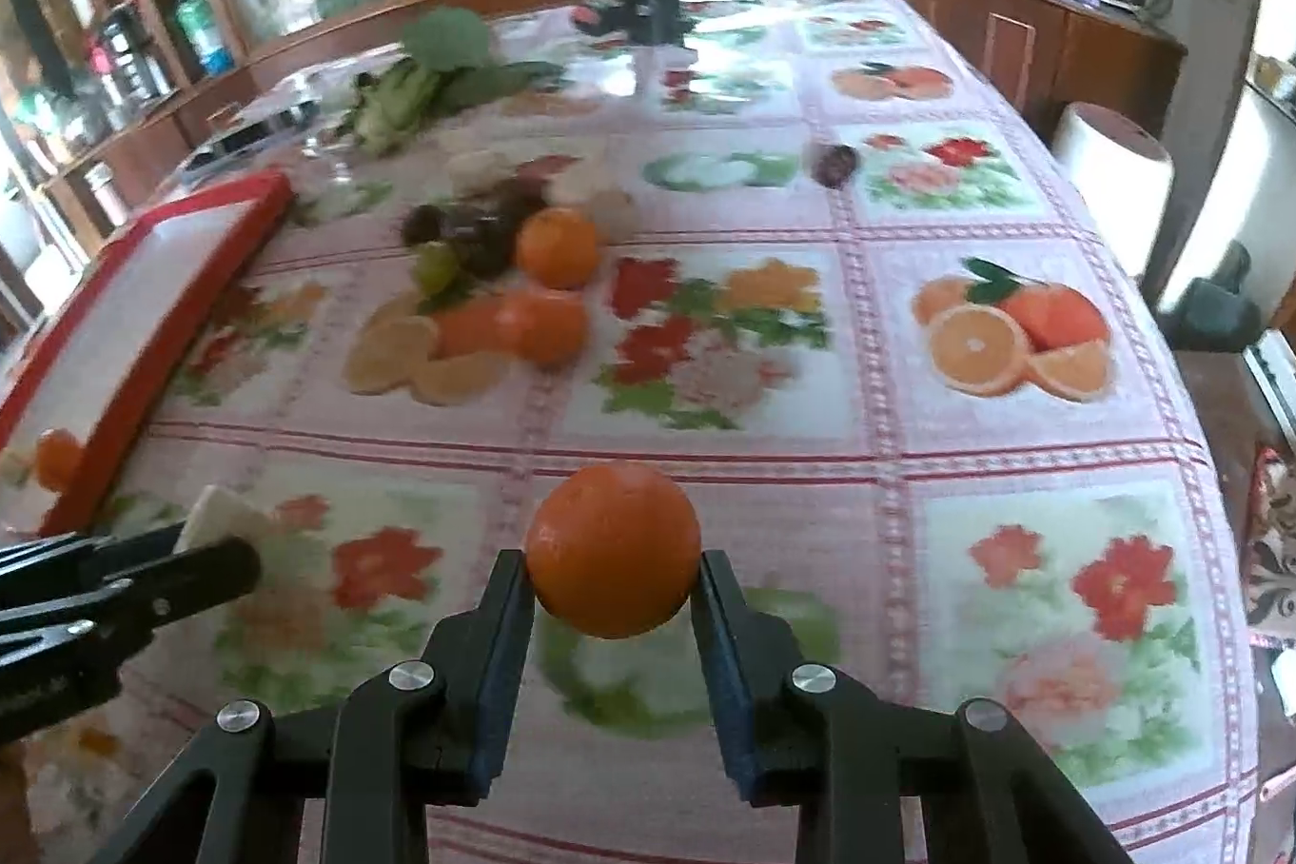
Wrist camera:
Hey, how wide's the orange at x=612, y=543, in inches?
That'd be about 1.3 in.
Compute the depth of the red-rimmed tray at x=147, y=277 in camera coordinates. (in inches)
Roughly 13.9 in from the viewpoint.
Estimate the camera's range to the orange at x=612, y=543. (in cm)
Looks like 10.2 cm.
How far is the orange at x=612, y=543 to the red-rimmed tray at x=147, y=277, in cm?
46.6 cm
